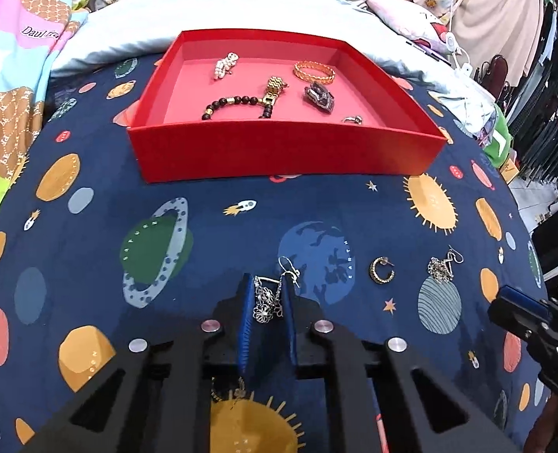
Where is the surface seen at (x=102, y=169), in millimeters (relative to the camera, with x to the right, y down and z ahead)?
(-141, -45, 150)

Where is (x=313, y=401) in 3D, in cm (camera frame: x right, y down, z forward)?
(2.0, 9.4, 10.3)

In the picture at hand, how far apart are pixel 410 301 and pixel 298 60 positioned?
33.8cm

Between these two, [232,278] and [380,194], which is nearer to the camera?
[232,278]

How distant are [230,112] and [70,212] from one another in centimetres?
16.4

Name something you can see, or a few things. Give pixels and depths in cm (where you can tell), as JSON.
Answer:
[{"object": "matching silver earring", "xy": [441, 267], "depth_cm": 15.6}, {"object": "dark bead bracelet", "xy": [236, 101]}, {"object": "silver flower drop earring", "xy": [267, 302], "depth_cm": 12.6}, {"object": "red tray", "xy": [286, 151], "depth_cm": 14.9}, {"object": "gold hoop earring", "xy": [381, 271]}, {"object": "orange bangle", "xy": [314, 72]}]

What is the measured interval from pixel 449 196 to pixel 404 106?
103 mm

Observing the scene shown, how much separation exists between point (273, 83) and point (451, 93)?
0.512 metres

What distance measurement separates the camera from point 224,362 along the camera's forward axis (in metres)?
0.065

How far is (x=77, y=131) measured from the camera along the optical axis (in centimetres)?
16.9

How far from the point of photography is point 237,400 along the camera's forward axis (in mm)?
98

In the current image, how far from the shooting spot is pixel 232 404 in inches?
3.77

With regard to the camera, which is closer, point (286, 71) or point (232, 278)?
point (232, 278)

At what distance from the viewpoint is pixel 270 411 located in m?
0.097

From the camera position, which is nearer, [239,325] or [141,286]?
[239,325]

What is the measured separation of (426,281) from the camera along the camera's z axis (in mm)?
149

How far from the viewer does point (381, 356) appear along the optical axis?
0.068 m

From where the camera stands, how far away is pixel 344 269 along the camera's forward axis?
0.475 ft
